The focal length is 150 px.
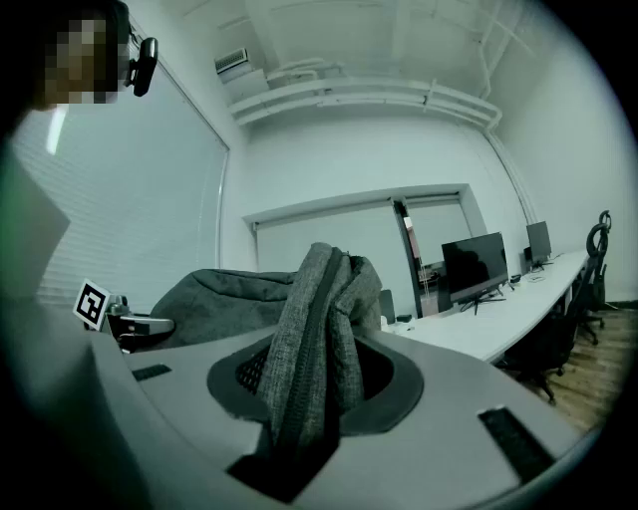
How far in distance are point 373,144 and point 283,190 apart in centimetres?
97.2

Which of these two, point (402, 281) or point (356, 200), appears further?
point (356, 200)

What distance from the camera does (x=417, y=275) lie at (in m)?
1.185

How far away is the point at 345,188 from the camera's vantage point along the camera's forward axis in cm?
115.8

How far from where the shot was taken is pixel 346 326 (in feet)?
0.258

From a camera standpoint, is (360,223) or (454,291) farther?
(360,223)

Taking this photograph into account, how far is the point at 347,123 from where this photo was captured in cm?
132.3

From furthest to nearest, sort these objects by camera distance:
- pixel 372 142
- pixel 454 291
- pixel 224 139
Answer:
pixel 372 142
pixel 224 139
pixel 454 291

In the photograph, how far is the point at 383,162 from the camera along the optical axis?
1.174 meters

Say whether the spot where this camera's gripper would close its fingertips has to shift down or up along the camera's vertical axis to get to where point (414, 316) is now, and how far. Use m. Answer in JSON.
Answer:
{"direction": "down", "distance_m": 0.471}

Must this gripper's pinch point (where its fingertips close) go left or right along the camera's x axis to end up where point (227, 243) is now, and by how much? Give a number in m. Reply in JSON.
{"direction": "left", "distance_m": 0.651}

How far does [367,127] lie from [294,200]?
1.161 metres

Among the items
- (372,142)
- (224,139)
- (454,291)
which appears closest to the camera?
(454,291)

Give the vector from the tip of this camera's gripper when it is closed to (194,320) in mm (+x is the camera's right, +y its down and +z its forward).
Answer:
(-208, 65, 97)

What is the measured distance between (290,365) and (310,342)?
0.64 inches

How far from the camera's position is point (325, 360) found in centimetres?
7.0

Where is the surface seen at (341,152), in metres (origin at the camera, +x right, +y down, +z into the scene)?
(0.208, -0.922, 1.238)

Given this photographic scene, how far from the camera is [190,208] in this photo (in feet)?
2.359

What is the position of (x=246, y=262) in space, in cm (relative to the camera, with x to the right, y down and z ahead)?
(-60.1, 8.4, 118.1)

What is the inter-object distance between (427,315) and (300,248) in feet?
4.151

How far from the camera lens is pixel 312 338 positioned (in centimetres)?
7.4

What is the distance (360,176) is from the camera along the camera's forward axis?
1.167 meters

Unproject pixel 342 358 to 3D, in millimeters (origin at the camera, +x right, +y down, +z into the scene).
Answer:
(12, 53, 65)

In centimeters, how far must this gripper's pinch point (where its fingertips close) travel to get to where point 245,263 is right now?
121.3

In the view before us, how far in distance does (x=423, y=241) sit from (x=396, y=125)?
1.321m

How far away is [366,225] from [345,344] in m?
1.266

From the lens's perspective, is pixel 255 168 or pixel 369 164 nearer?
pixel 369 164
